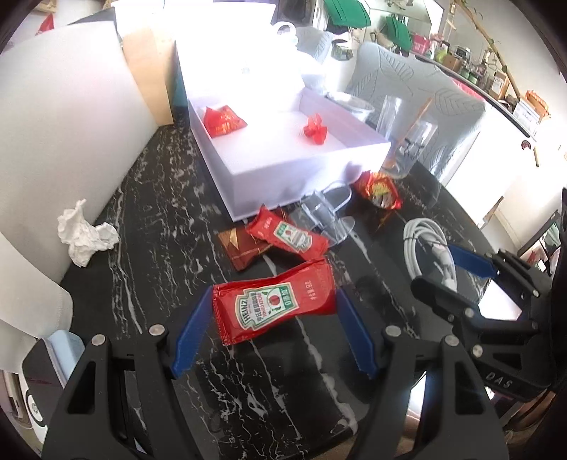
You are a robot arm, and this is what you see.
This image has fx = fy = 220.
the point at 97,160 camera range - 19.1 cm
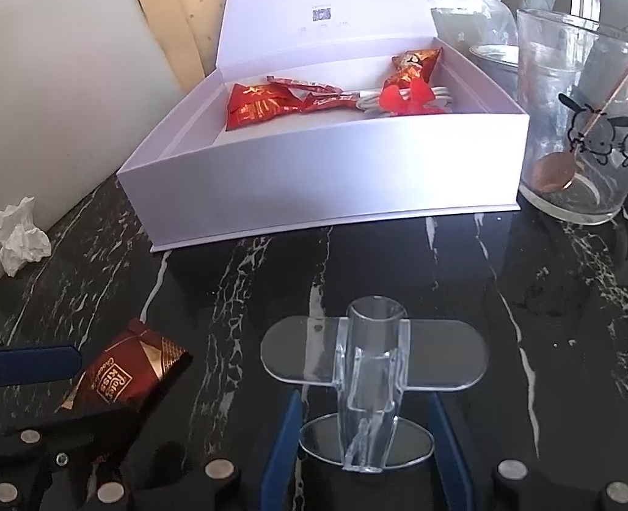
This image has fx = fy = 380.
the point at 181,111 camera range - 27.1 cm
